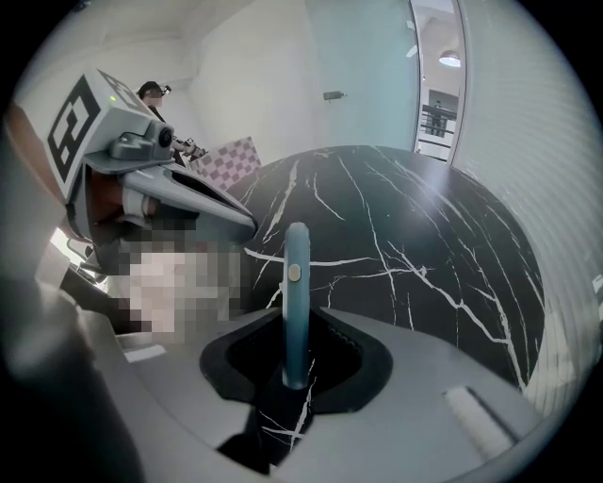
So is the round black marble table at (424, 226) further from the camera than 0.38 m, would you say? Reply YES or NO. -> NO
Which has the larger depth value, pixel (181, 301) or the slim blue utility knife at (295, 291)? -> Pixel (181, 301).
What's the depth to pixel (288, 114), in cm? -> Approximately 134.0 cm.
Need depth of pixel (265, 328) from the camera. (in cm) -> It's roughly 7.5 cm from the lens.
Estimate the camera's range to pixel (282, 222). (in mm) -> 241 mm or so.
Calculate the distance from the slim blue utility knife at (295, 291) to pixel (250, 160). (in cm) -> Approximately 160.4 cm.
